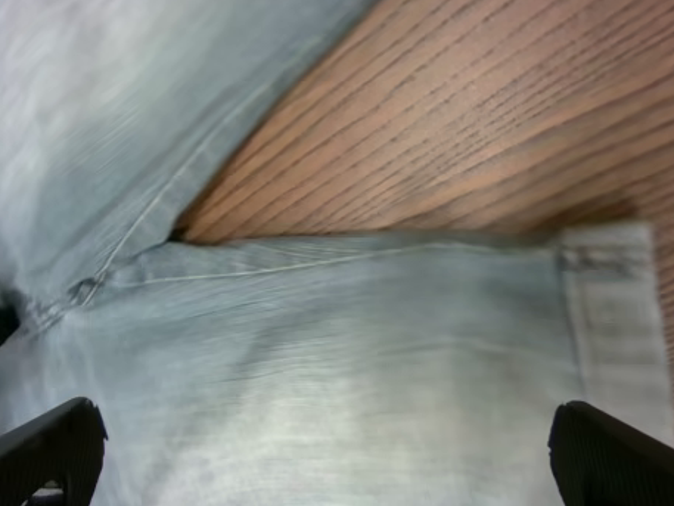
In terms of distance from the camera, does point (640, 301) exceed point (201, 21)?
No
How far back from the lens is point (115, 341)? I need it in inches. Number only.
12.6
Point (216, 260) and point (201, 21): distance? I need it in inches. Number only.
5.2
I wonder if point (643, 441) is further away from the camera than point (326, 108).
No
Report the depth value at point (216, 260). I need it in inches. Number only.
11.1
Camera distance of point (261, 89)? I need it in inches. Number only.
10.0
